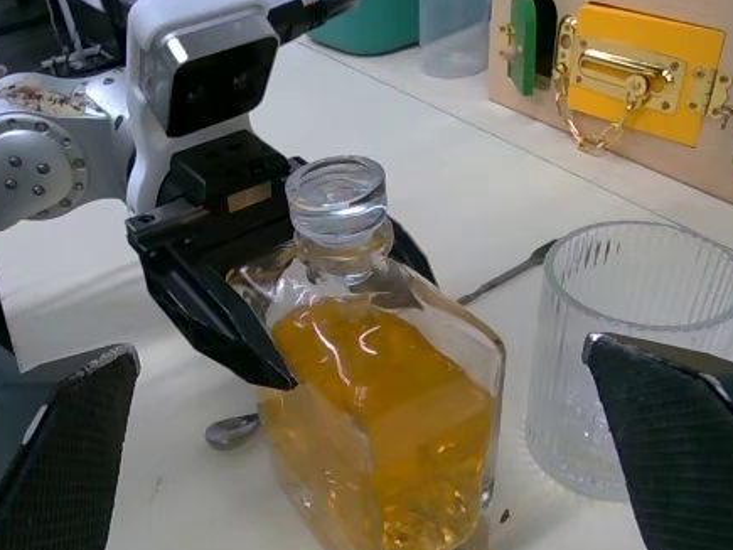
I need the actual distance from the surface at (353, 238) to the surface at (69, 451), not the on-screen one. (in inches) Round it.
5 inches or so.
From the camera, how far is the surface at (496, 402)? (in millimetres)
Around 204 millimetres.
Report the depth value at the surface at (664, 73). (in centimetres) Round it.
It's roughly 44 centimetres from the lens.
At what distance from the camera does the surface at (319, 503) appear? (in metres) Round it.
I'd estimate 0.24 metres.
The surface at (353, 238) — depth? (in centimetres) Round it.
The surface at (353, 238) sits about 19 centimetres away.
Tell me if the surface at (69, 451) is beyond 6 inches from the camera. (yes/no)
No.
